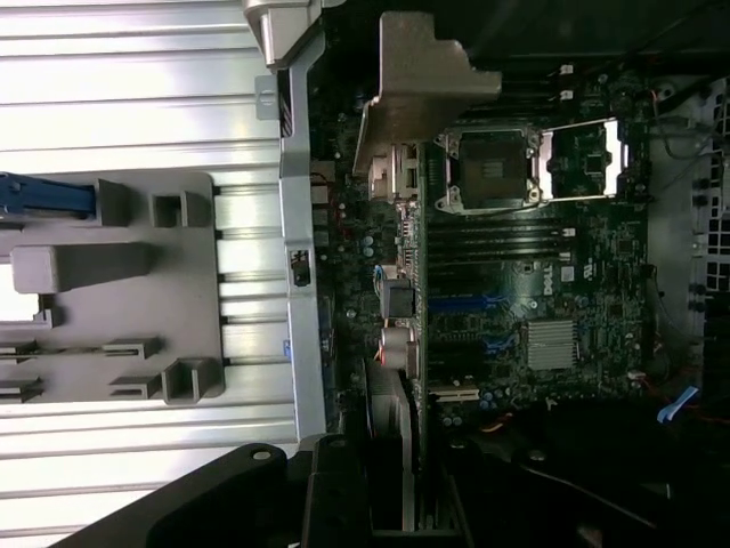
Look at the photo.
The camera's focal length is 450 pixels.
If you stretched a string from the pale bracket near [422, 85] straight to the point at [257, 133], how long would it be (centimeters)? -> The Euclidean distance from the pale bracket near [422, 85] to the point at [257, 133] measures 33.9 centimeters.
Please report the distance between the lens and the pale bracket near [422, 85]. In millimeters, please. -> Along the camera's viewing axis, the pale bracket near [422, 85] is 92 millimeters out.
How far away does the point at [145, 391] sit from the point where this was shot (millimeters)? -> In camera coordinates, the point at [145, 391] has a depth of 394 millimeters.
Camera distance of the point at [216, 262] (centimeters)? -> From where the picture was taken, the point at [216, 262] is about 41.2 centimeters away.
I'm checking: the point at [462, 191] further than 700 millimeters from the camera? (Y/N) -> N
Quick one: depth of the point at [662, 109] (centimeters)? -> Relative to the camera, the point at [662, 109] sits at a depth of 40.5 centimeters.
